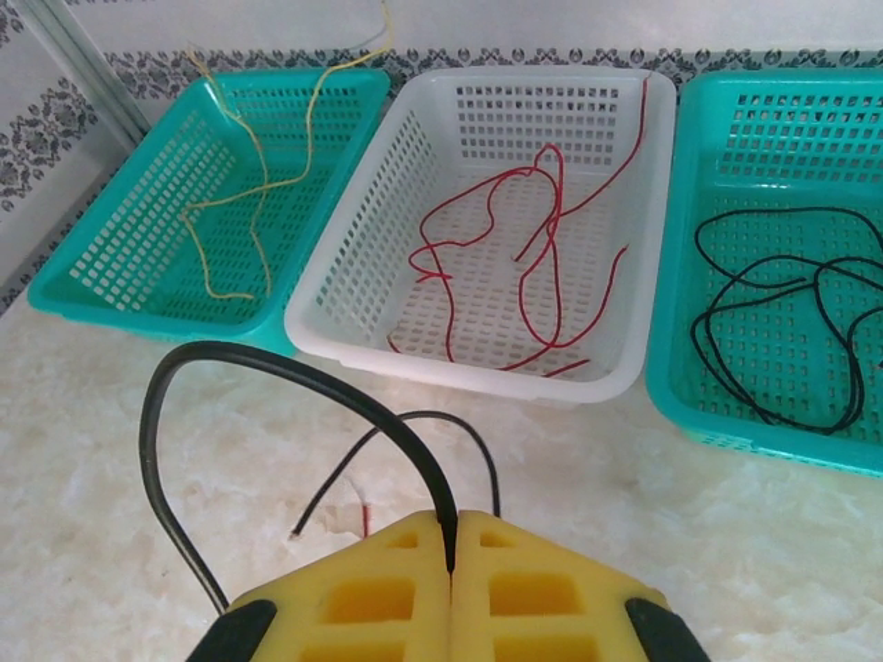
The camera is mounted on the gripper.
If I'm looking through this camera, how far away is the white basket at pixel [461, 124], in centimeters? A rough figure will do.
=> 59 cm.
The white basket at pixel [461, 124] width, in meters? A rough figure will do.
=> Close to 0.27 m.
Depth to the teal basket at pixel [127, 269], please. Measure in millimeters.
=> The teal basket at pixel [127, 269] sits about 568 mm away.
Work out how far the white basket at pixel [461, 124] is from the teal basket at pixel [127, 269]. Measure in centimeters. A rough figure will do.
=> About 39 cm apart.
